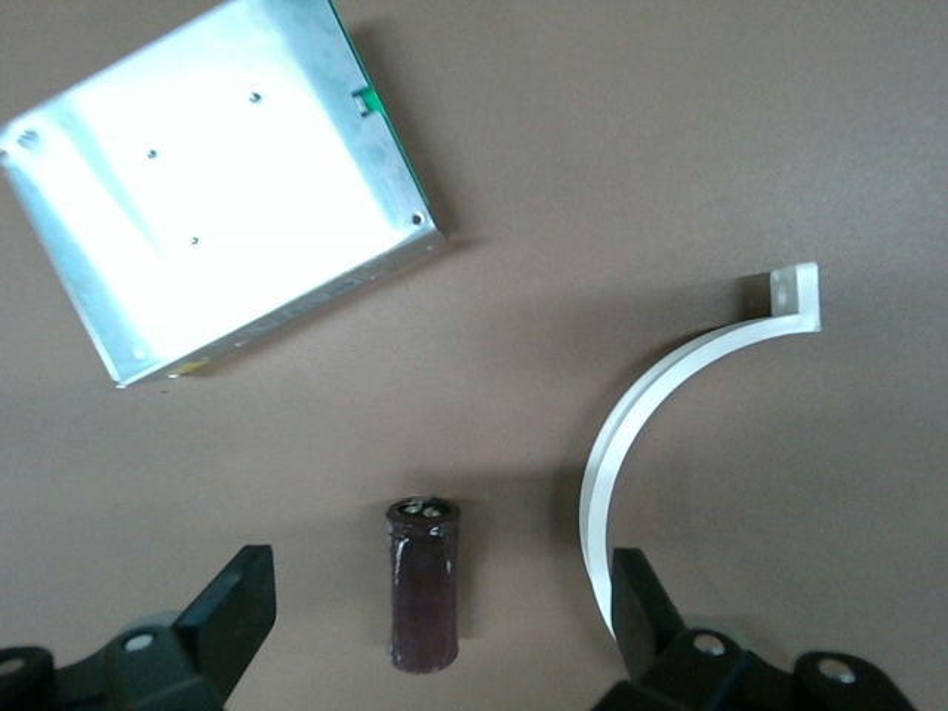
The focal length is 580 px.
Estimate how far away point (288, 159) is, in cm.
19.6
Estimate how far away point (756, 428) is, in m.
0.233
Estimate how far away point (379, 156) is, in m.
0.195
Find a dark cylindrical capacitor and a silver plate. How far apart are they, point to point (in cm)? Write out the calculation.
Dark cylindrical capacitor: pixel (425, 585), depth ~ 22.2 cm
Silver plate: pixel (217, 185), depth ~ 19.9 cm
Gap in the image plane ~ 16.4 cm
Depth gap = 22.2 - 19.9 = 2.3 cm
Distance = sqrt(gap in the image plane**2 + depth gap**2) = sqrt(16.4**2 + 2.3**2) = 16.6 cm
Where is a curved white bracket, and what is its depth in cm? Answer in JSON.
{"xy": [633, 414], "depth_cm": 21.1}
